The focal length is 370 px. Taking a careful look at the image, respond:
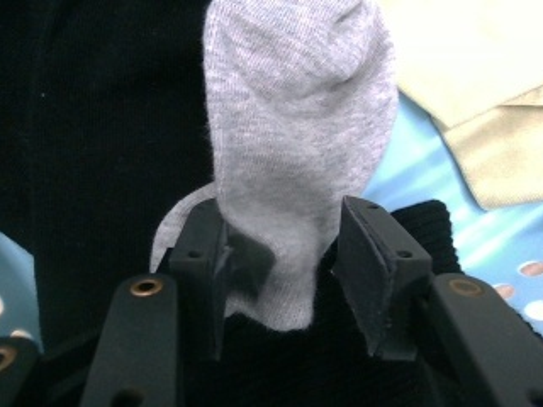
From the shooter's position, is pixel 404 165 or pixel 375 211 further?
pixel 404 165

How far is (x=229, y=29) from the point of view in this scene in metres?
0.075

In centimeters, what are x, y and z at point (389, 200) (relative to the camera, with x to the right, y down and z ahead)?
(4.5, -0.1, 14.3)

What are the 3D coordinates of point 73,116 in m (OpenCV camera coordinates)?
(-0.057, -0.025, 0.101)

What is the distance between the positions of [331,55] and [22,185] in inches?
3.53

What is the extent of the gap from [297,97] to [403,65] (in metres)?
0.067

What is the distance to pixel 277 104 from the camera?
0.271 ft

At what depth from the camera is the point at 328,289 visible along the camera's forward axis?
112 millimetres

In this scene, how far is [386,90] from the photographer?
0.099 m

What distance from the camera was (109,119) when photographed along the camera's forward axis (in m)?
0.105

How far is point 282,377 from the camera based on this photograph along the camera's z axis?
0.120 meters

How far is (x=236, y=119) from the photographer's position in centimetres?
8.2

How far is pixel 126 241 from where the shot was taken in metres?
0.112

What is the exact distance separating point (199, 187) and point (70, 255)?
44mm

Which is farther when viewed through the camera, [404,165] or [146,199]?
[404,165]

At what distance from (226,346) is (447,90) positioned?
11.8cm

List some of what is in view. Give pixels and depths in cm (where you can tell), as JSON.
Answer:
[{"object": "black cloth", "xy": [102, 128], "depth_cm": 10.4}, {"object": "grey sock", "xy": [297, 144]}]

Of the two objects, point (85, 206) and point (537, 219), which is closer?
point (85, 206)
